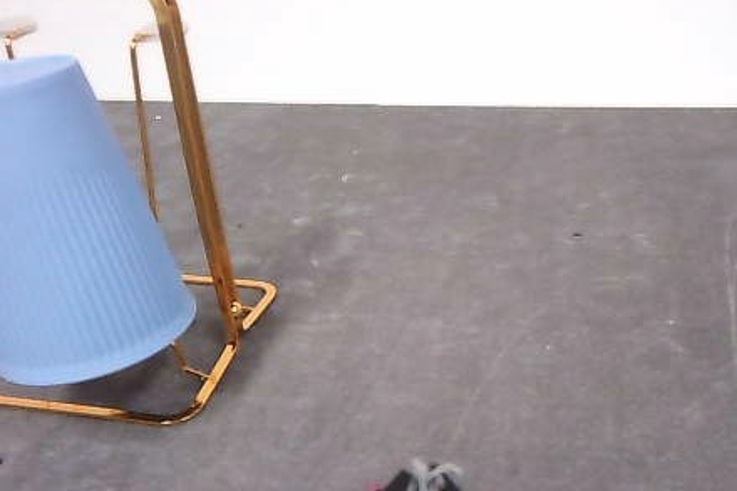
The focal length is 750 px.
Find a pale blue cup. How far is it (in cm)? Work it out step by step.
Location: (77, 289)
Edges: (5, 60), (106, 373)
Span in pixels = √((106 - 5)² + (373 - 60)²) = 329 px
Real span ≈ 11.7 cm
Depth = focal length · real span / span in pixels = 750 · 11.7 / 329 = 26.7 cm
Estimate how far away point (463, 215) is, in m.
0.515
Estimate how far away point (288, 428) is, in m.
0.331
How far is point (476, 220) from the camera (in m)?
0.509
